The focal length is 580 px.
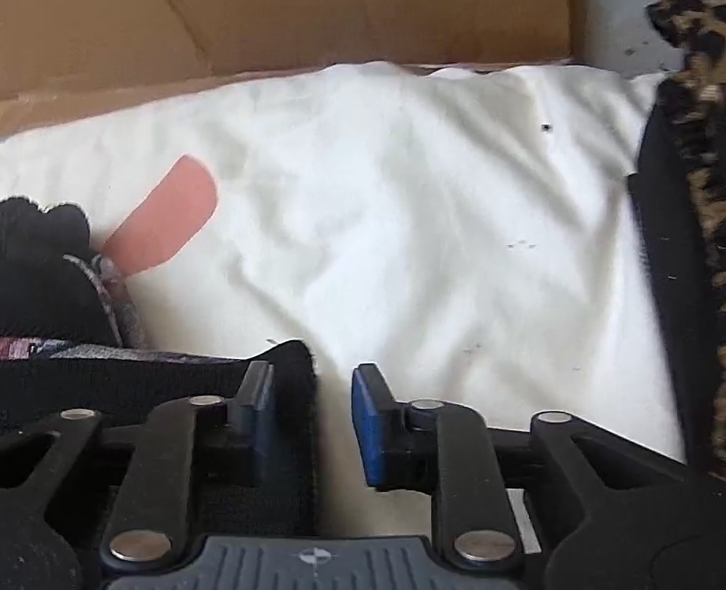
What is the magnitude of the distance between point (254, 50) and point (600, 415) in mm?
277

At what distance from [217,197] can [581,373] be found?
6.89 inches

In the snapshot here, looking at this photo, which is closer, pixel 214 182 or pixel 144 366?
pixel 144 366

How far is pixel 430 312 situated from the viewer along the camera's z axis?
0.666 feet

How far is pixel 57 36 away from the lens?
349 millimetres

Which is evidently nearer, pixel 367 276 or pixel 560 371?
pixel 560 371

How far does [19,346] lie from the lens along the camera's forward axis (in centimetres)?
17.7

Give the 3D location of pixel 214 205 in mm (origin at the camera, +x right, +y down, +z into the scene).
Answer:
(-67, -41, 261)

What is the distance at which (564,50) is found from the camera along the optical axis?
0.274 meters

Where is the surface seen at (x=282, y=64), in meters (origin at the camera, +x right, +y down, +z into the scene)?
(-0.047, -0.136, 0.330)

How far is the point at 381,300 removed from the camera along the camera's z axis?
210mm

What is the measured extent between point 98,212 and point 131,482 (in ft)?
0.819

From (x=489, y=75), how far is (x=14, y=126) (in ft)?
1.172

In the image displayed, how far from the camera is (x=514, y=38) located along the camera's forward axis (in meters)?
0.276

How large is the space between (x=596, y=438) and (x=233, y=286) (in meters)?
0.174

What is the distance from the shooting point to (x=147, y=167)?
0.956ft

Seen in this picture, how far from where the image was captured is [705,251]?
0.149m

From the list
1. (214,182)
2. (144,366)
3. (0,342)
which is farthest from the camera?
(214,182)

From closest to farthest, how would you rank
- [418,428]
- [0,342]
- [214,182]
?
[418,428]
[0,342]
[214,182]

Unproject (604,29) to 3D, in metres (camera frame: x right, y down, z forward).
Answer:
(0.126, -0.132, 0.261)

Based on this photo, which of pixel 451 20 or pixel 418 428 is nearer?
pixel 418 428

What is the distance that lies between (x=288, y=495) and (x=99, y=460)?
0.228 feet

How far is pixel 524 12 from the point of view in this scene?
0.850 feet
